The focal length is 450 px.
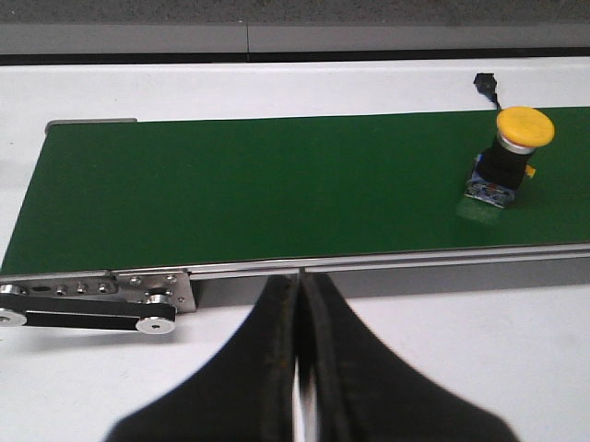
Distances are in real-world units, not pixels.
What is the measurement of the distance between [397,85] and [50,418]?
1.587 ft

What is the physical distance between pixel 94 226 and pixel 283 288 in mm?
276

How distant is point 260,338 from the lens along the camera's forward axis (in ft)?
0.271

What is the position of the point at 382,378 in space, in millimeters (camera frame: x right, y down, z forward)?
(13, 27, 69)

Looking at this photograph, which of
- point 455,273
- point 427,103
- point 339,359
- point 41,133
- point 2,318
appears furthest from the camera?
point 427,103

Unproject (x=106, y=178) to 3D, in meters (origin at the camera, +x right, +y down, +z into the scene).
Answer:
(-0.153, -0.018, 0.368)

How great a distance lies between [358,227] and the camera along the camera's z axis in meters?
0.344

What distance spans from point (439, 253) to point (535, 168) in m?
0.118

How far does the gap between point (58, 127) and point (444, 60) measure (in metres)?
0.461

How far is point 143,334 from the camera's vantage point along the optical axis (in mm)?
359

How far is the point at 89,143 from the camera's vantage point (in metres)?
0.390

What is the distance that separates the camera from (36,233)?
0.334 m

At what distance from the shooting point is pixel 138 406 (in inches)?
12.81

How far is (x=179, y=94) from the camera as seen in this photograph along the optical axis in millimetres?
534

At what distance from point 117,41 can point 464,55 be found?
43.9cm

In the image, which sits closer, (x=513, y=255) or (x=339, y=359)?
(x=339, y=359)

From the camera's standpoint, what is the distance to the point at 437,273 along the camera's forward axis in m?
0.403

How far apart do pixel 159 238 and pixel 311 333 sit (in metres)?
0.261

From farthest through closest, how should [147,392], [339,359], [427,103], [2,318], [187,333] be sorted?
[427,103] > [187,333] > [147,392] > [2,318] > [339,359]

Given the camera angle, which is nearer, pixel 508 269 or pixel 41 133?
pixel 508 269

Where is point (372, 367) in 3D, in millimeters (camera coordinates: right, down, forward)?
(12, 26, 72)

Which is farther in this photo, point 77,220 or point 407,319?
point 407,319

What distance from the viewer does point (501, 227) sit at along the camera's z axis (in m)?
0.347
